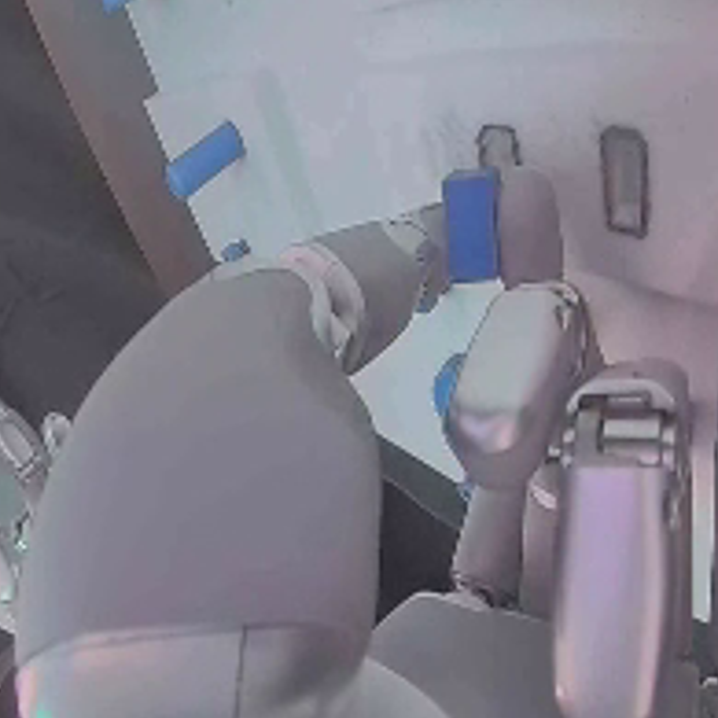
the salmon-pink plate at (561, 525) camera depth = Not visible
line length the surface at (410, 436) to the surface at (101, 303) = 101 cm
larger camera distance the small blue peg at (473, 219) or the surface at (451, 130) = The surface at (451, 130)
